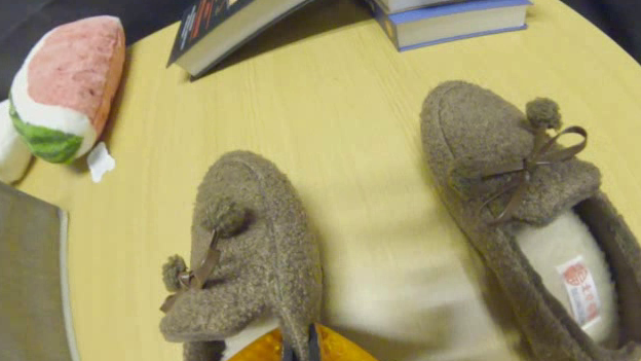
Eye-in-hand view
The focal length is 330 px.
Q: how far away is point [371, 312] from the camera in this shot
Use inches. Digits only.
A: 7.5
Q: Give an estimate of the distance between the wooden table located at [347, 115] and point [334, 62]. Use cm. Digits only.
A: 9.0
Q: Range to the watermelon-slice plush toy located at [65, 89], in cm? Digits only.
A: 29.7
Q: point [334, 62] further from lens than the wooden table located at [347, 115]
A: yes
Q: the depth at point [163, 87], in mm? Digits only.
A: 392
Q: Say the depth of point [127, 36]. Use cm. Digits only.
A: 56.5
